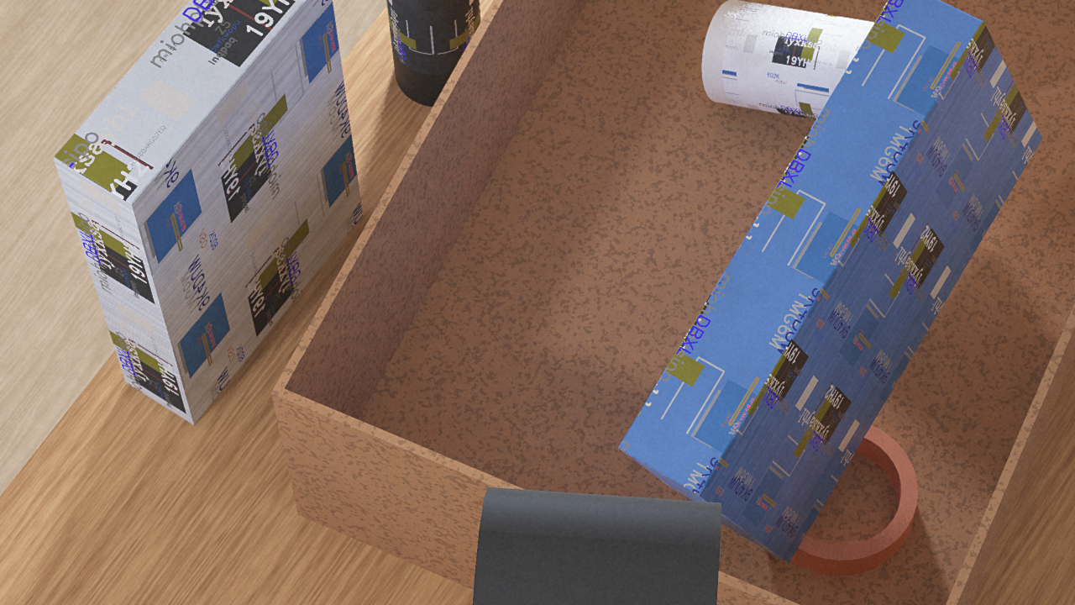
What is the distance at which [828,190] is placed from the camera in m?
1.564

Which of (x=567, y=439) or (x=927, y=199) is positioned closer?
(x=927, y=199)

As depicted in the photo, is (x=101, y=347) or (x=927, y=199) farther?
(x=101, y=347)

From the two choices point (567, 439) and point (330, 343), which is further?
point (567, 439)

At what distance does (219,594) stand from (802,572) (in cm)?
35.7

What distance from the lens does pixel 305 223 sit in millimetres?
1791

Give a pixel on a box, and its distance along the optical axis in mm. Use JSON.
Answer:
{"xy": [840, 276], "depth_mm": 1563}

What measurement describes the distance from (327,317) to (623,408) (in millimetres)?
238

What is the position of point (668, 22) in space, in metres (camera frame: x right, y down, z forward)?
(0.089, -0.190, 1.938)

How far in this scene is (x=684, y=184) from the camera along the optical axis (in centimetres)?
187.7

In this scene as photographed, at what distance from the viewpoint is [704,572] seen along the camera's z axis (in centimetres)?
126.9

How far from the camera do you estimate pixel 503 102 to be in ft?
6.037

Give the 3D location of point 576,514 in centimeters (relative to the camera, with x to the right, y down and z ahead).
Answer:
(1.8, 9.6, 129.1)

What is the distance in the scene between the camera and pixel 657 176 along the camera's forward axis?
1880mm

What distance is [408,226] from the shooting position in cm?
174.0

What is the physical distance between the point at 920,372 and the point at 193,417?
460 millimetres

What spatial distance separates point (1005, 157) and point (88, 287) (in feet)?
4.286

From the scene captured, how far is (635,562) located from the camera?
1272 mm
